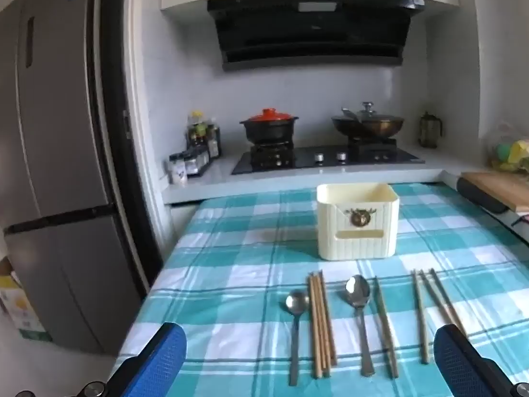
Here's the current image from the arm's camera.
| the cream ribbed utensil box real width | 0.157 metres |
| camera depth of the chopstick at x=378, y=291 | 0.502 metres |
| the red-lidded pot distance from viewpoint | 1.125 metres |
